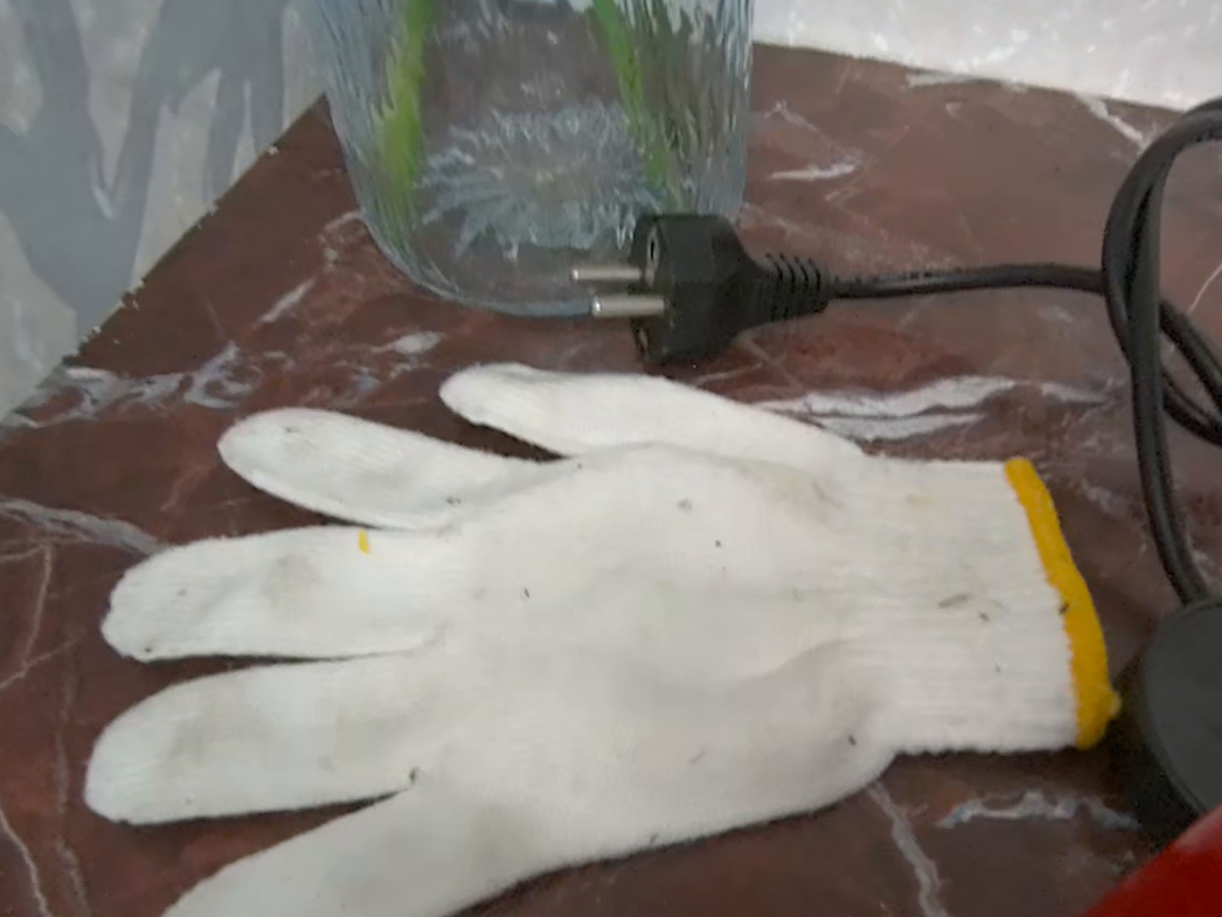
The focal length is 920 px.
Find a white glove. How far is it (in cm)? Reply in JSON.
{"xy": [591, 654], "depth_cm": 19.5}
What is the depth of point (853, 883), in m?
0.177
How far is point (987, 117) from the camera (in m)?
0.349
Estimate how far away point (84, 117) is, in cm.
29.7
